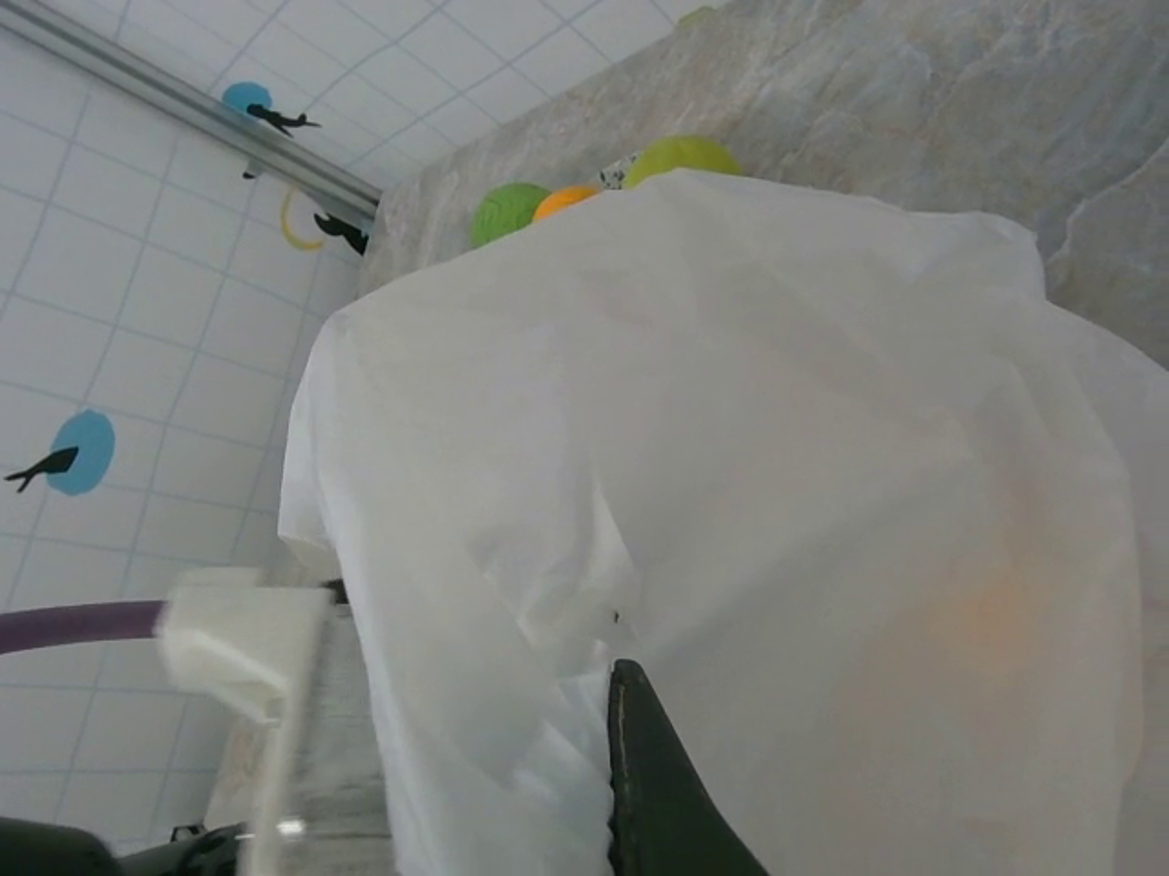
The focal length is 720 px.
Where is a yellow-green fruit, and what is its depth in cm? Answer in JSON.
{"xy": [508, 205], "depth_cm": 46.6}
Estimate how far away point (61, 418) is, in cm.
67.9
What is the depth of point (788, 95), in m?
0.41
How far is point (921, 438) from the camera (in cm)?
24.2
